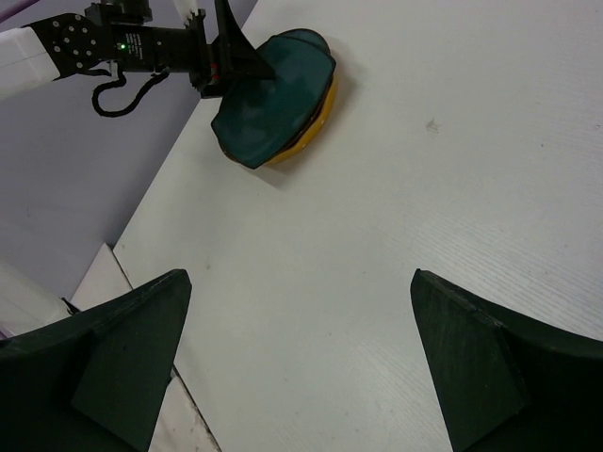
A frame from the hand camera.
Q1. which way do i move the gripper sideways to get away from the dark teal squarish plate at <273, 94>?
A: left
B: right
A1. B

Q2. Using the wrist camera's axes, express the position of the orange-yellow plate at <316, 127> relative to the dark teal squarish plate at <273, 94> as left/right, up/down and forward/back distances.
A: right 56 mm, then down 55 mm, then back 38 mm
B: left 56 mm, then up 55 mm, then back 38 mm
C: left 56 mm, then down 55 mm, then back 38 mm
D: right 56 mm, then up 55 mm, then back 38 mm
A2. A

